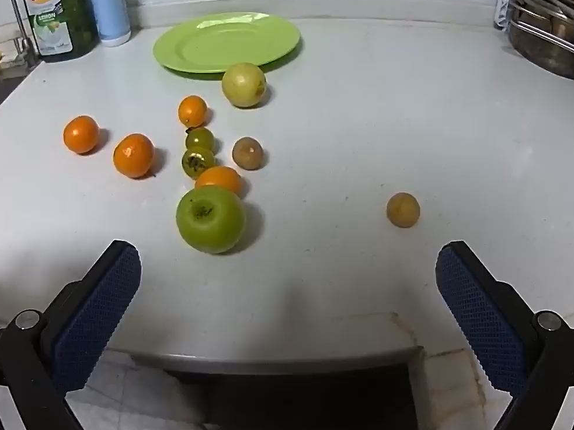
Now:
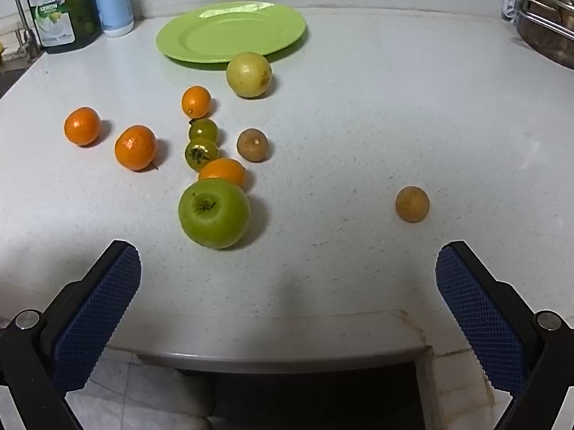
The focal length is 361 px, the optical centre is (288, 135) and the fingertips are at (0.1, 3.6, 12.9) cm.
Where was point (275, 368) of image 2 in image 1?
[271, 369]
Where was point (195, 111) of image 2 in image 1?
[191, 120]
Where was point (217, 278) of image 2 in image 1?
[214, 282]
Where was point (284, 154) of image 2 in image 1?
[278, 162]
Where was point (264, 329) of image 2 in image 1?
[260, 331]
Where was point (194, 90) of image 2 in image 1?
[190, 100]
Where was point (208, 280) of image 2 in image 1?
[205, 284]
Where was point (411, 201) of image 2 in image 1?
[402, 207]
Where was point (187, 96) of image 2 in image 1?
[183, 105]
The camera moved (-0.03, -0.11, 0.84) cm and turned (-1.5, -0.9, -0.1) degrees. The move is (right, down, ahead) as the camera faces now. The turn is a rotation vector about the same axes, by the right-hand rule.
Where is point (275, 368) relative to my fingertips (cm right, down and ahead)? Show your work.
Same point in image 1: (271, 369)
Lens distortion: significant, but it mostly cancels in the depth
Without the rotation = (271, 369) rotated by (1.5, 0.9, 0.1) degrees = (277, 356)
Disparity in y = 356 - 368 = -12 px
Pixels from centre = 356 - 135 = 221 px
Depth = (focal length * move down - pixels from centre * move ahead) / disparity = (361 * (-0.11) - 221 * 0.84) / (-12) = (-39.71 - 185.64) / (-12) = -225.35 / (-12) = 18.8 cm
Right of the camera ≈ -0.8 cm
Down from the camera ≈ 14.3 cm
From the fingertips = (right, down, depth) - fingertips = (-0.8, 14.3, 18.8) - (0.1, 3.6, 12.9) = (-0.9, 10.7, 5.9) cm
Between the fingers? no
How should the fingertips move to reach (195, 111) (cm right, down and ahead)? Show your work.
Same point in image 1: (191, 120)
Lens distortion: small
Without the rotation = (191, 120) rotated by (1.5, 0.9, 0.1) degrees = (197, 110)
Disparity in x = 197 - 195 = 2 px, too small to triangulate
Depth ≈ 35.6 cm
Right of the camera ≈ -9.4 cm
Down from the camera ≈ -2.5 cm
From the fingertips = (right, down, depth) - fingertips = (-9.4, -2.5, 35.6) - (0.1, 3.6, 12.9) = (-9.5, -6.1, 22.7) cm
Between the fingers? no
